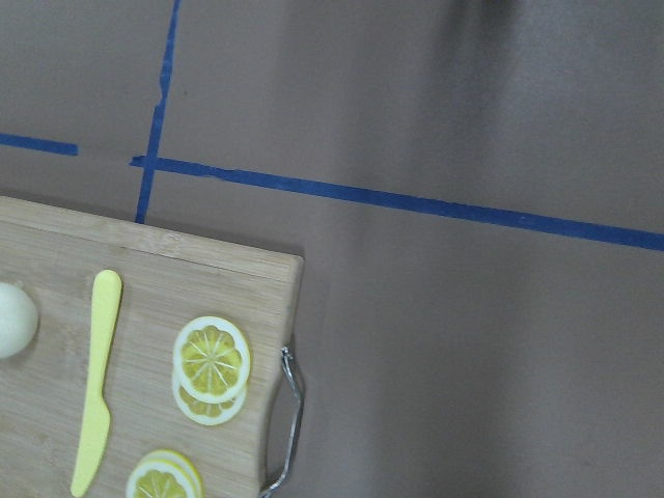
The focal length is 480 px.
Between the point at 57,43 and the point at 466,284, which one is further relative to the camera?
the point at 57,43

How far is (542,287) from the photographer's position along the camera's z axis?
0.299 m

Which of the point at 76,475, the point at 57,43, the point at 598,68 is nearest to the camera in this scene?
the point at 598,68

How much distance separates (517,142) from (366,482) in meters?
0.246

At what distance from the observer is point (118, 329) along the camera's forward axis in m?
0.361

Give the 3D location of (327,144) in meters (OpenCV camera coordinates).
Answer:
(-0.004, -0.072, 0.338)

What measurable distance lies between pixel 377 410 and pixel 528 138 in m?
0.203

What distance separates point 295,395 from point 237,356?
4.9 cm

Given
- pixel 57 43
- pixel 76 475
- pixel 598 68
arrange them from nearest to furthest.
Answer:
pixel 598 68 < pixel 76 475 < pixel 57 43

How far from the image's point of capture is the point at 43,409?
1.233 ft

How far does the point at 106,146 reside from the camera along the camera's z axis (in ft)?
1.277

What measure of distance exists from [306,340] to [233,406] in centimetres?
6.6

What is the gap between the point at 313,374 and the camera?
13.24 inches

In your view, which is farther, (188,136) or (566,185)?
(188,136)

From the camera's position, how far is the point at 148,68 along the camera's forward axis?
38.0 cm

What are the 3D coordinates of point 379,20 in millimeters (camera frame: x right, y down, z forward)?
(32, -157, 331)

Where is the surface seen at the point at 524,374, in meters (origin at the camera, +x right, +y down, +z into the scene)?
(0.120, 0.079, 0.300)

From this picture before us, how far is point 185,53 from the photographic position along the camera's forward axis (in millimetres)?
371

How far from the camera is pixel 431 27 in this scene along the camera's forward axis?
0.321 meters

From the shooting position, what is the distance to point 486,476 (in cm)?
30.5

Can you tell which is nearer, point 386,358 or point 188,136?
point 386,358

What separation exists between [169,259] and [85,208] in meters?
0.101

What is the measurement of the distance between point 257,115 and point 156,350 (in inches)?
7.38
